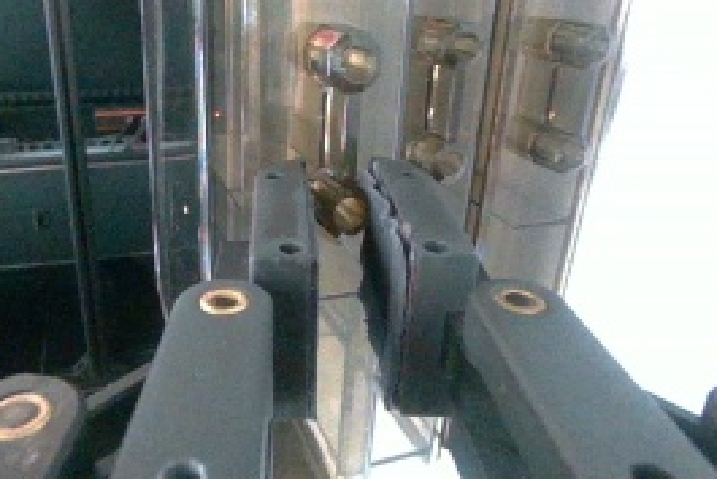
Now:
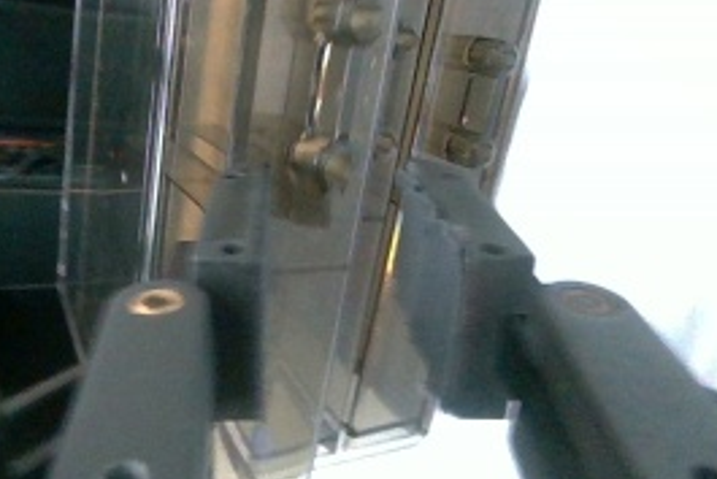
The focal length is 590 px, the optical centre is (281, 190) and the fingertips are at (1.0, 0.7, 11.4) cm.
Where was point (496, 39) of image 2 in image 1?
[583, 22]
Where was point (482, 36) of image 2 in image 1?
[567, 19]
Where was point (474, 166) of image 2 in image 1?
[566, 170]
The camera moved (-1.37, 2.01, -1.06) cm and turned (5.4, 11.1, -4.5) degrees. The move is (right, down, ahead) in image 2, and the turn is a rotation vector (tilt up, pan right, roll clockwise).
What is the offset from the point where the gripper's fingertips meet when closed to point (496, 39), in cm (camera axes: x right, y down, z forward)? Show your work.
Match in image 1: (583, 22)
Lens distortion: small
Corrected for the turn = (583, 22) rotated by (-5.4, -11.1, 4.5) degrees = (455, 108)
Disparity in y = 108 - 39 = 69 px
Pixels from centre = 108 - 190 = -82 px
Depth = (focal length × move down - pixels from centre × move ahead) / disparity = (590 × 2.01 - (-82) × (-1.06)) / 69 = (1185.9 - 86.92) / 69 = 1098.98 / 69 = 15.9 cm
Right of the camera = (x - centre x) × depth / focal length = (496 - 281) × 15.9 / 590 = 5.8 cm
Down from the camera = (y - centre y) × depth / focal length = (39 - 190) × 15.9 / 590 = -4.1 cm
Offset = (right, down, depth) - fingertips = (5.8, -4.1, 15.9) - (1.0, 0.7, 11.4) = (4.8, -4.8, 4.5) cm
Between the fingers? no
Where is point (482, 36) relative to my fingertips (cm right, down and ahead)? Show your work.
Match in image 1: (567, 19)
Lens distortion: small
Corrected for the turn = (567, 19) rotated by (-5.4, -11.1, 4.5) degrees = (441, 104)
Disparity in y = 104 - 36 = 68 px
Pixels from centre = 104 - 190 = -86 px
Depth = (focal length × move down - pixels from centre × move ahead) / disparity = (590 × 2.01 - (-86) × (-1.06)) / 68 = (1185.9 - 91.16) / 68 = 1094.74 / 68 = 16.1 cm
Right of the camera = (x - centre x) × depth / focal length = (482 - 281) × 16.1 / 590 = 5.5 cm
Down from the camera = (y - centre y) × depth / focal length = (36 - 190) × 16.1 / 590 = -4.2 cm
Offset = (right, down, depth) - fingertips = (5.5, -4.2, 16.1) - (1.0, 0.7, 11.4) = (4.5, -4.9, 4.7) cm
Between the fingers? no
